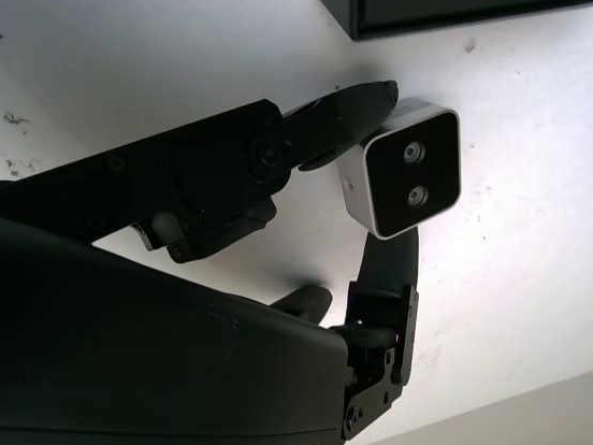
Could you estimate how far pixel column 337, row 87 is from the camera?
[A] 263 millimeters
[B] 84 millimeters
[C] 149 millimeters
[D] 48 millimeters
[C]
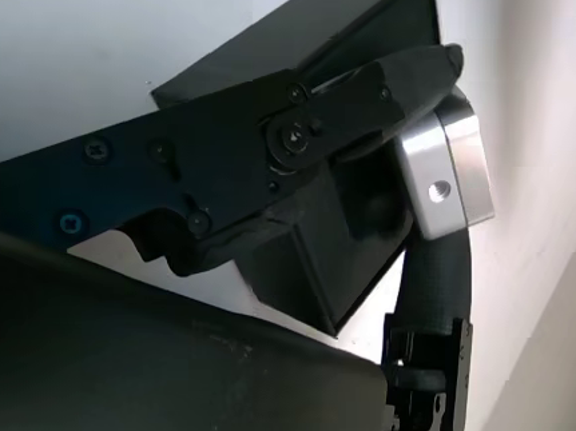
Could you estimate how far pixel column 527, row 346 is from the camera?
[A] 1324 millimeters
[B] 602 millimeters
[B]
